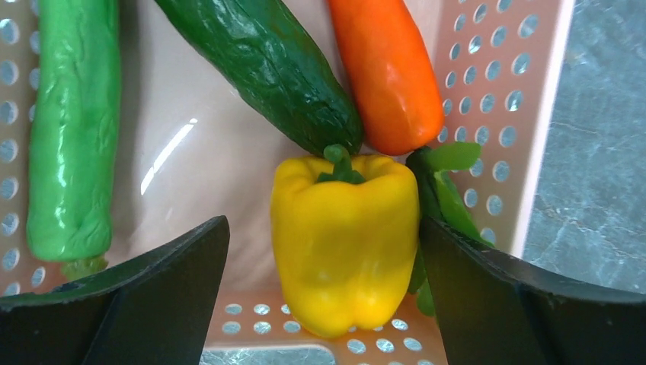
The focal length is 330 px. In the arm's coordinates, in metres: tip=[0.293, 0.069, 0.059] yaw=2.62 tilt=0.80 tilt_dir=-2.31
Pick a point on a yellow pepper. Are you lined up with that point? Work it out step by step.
Yellow pepper: at (343, 199)
Spot straight below the gripper: (324, 224)
Gap right in the picture ~ 0.003 m
Gap up in the picture ~ 0.015 m
Picture right, in the arm's axes = (cos(yaw), sin(yaw)) = (cos(2.62), sin(2.62)) = (-0.867, 0.498)
Picture up, in the arm's axes = (-sin(yaw), cos(yaw)) = (-0.498, -0.867)
Move = gap right * picture right + gap up * picture up = 0.003 * (-0.867, 0.498) + 0.015 * (-0.498, -0.867) = (-0.010, -0.012) m
New position = tip + move = (0.293, 0.069) + (-0.010, -0.012) = (0.283, 0.057) m
Distance to move = sqrt((-0.010)**2 + (-0.012)**2) = 0.016 m
Lined up (within 0.02 m)? 0.016 < 0.02, so yes
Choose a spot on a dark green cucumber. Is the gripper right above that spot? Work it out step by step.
Dark green cucumber: at (247, 34)
Spot straight below the gripper: (324, 224)
Gap right in the picture ~ -0.031 m
Gap up in the picture ~ 0.080 m
Picture right, in the arm's axes = (cos(yaw), sin(yaw)) = (cos(2.62), sin(2.62)) = (-0.867, 0.498)
Picture up, in the arm's axes = (-sin(yaw), cos(yaw)) = (-0.498, -0.867)
Move = gap right * picture right + gap up * picture up = -0.031 * (-0.867, 0.498) + 0.080 * (-0.498, -0.867) = (-0.013, -0.085) m
New position = tip + move = (0.293, 0.069) + (-0.013, -0.085) = (0.280, -0.016) m
Distance to move = sqrt((-0.013)**2 + (-0.085)**2) = 0.086 m
Lined up (within 0.02 m)? 0.086 >= 0.02, so no
